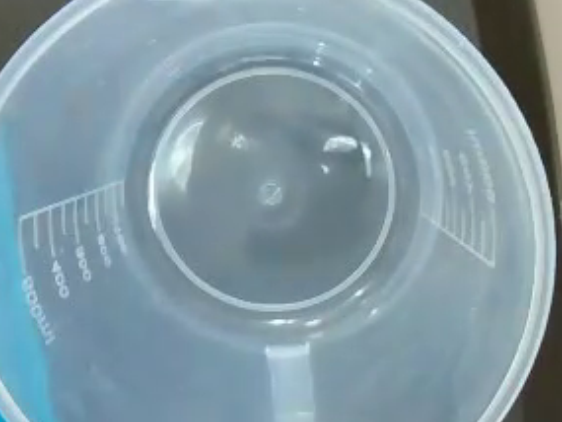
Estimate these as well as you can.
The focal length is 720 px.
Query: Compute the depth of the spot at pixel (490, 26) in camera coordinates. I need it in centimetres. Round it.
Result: 28cm.
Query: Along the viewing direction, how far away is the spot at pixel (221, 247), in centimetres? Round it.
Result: 21cm.
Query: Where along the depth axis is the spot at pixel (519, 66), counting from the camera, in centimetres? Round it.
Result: 27cm.
